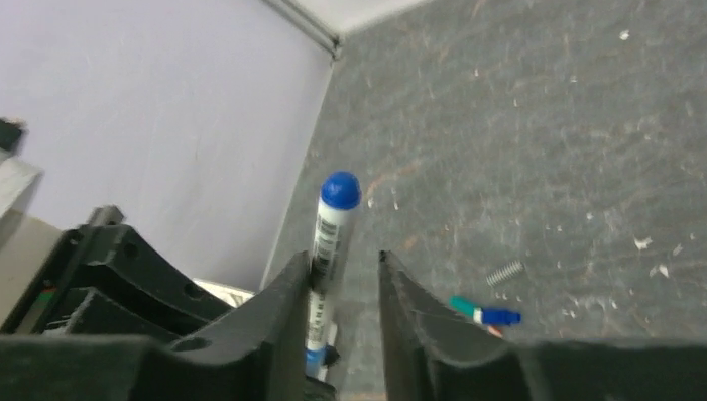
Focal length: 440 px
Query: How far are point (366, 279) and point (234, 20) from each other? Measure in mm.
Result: 493
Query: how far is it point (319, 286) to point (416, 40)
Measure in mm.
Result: 569
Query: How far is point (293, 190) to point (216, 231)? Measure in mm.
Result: 144
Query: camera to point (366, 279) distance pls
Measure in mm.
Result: 530
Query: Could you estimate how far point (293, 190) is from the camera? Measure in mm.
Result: 732
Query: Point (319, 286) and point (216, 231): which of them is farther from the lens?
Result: point (216, 231)
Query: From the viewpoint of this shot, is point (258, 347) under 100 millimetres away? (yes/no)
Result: yes
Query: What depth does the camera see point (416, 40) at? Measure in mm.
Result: 634
